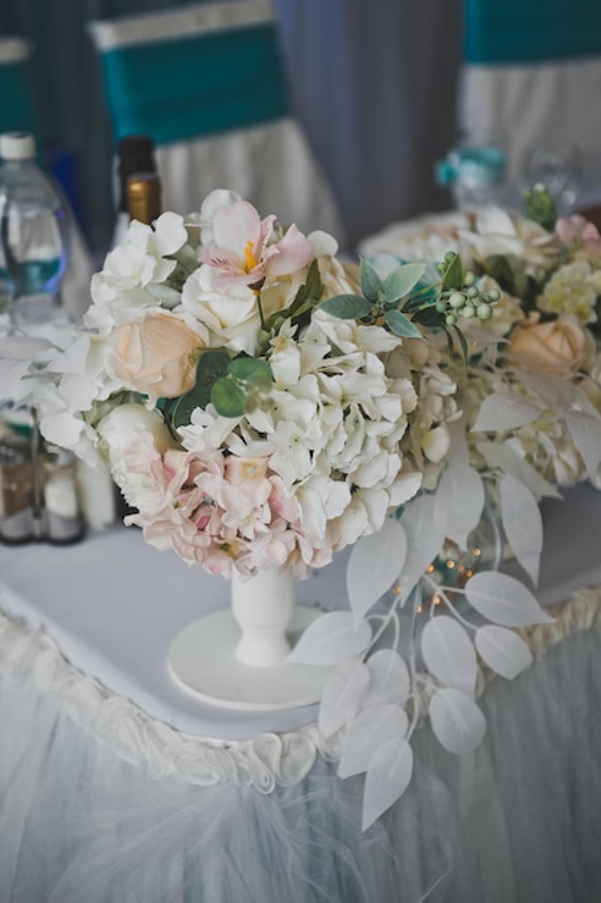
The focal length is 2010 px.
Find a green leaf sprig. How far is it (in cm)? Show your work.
Location: (414, 299)
Opposite edges: (320, 305), (497, 294)
Apparent size = √((497 - 320)² + (305 - 294)²) = 177 px
True size ≈ 15.6 cm
Depth = focal length · true size / apparent size = 2010 · 15.6 / 177 = 177.2 cm
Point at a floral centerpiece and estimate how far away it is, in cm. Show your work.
Location: (248, 391)
Opposite edges: (92, 299), (415, 492)
Apparent size = √((415 - 92)² + (492 - 299)²) = 376 px
True size ≈ 32.4 cm
Depth = focal length · true size / apparent size = 2010 · 32.4 / 376 = 173.2 cm
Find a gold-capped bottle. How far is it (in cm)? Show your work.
Location: (144, 196)
Opposite edges: (143, 173), (147, 224)
Apparent size = √((147 - 143)² + (224 - 173)²) = 51 px
True size ≈ 5.2 cm
Depth = focal length · true size / apparent size = 2010 · 5.2 / 51 = 204.9 cm
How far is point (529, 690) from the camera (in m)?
2.039
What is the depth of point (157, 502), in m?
1.723
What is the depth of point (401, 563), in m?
1.845
